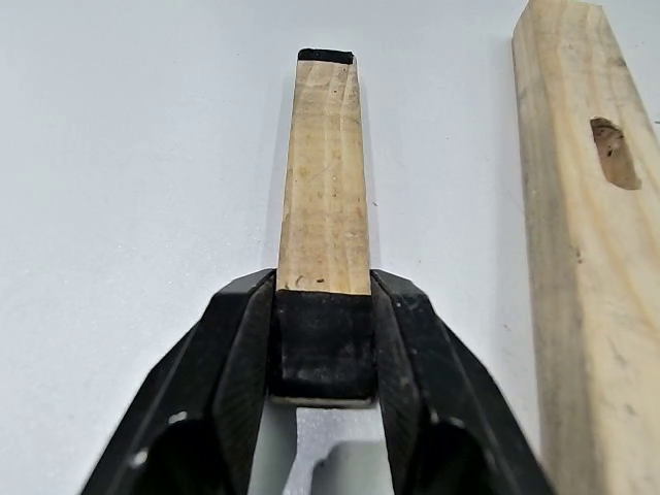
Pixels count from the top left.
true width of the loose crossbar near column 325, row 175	2.8 centimeters
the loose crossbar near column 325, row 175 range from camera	11.2 centimeters
